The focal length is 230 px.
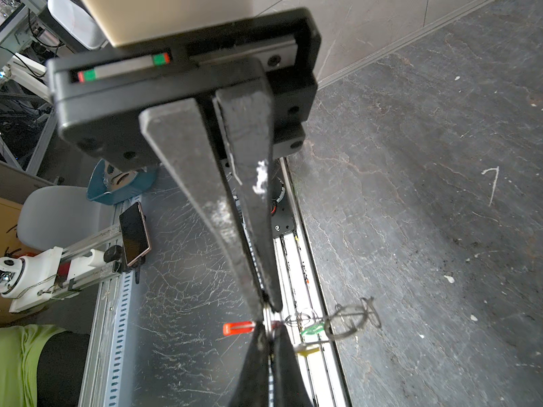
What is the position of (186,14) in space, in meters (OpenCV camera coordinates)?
(-0.029, -0.061, 0.079)

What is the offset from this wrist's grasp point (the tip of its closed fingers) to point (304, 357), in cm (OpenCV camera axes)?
(5.6, 18.7, 28.2)

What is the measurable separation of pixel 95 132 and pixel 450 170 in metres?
0.495

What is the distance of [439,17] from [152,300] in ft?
3.220

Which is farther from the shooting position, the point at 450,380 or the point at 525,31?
the point at 525,31

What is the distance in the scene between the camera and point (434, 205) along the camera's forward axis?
1.279 ft

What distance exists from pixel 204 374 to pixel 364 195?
44.0 centimetres

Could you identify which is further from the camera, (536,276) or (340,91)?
(340,91)

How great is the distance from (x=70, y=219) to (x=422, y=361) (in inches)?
44.39

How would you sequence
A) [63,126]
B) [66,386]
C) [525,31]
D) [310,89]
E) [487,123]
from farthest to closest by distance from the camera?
1. [66,386]
2. [525,31]
3. [487,123]
4. [310,89]
5. [63,126]

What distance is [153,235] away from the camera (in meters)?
0.621

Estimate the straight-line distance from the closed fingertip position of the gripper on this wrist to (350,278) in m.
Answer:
0.341

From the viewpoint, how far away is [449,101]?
450 mm

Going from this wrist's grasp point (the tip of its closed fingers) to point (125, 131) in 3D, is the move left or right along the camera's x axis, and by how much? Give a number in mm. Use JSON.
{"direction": "left", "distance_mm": 52}

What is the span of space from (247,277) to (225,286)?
1.399 feet

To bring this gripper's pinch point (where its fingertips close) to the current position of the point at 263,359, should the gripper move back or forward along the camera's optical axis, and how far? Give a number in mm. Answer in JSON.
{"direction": "back", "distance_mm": 22}

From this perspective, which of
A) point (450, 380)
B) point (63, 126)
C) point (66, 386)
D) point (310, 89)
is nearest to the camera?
point (63, 126)

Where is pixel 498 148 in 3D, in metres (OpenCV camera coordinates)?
(0.385, -0.088, 0.385)

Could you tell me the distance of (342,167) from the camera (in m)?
0.485

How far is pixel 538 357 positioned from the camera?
28.1 cm

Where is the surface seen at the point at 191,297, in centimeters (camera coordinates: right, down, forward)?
(-17.6, 19.4, 50.2)

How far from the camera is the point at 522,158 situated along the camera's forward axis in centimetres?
36.6

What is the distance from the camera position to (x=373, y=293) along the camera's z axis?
375 mm

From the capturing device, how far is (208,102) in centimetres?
8.3

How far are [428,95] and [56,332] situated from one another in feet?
3.819

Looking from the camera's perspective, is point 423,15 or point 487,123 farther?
point 423,15

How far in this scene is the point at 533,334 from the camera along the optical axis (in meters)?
0.290
